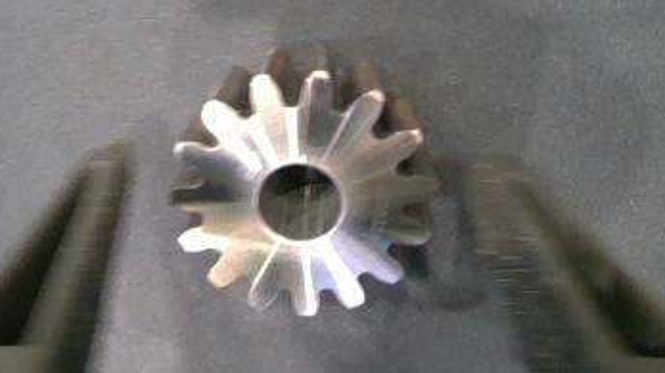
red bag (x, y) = can't see any red bag
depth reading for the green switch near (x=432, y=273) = not in this picture
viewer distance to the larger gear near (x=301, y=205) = 114mm
